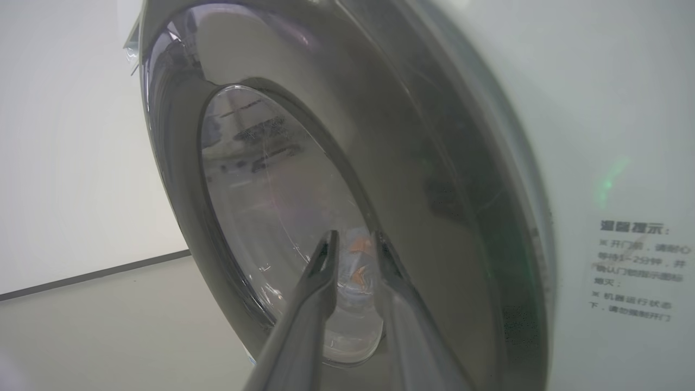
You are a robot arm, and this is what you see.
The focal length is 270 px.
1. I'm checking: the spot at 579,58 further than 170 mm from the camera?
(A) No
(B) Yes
A
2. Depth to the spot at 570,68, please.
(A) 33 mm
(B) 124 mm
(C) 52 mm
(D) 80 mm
D
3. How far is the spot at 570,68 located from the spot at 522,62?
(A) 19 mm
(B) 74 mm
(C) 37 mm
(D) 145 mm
A
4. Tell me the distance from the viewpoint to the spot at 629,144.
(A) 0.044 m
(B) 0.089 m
B
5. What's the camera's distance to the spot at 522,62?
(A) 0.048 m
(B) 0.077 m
B
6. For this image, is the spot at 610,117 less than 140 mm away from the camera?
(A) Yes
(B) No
A
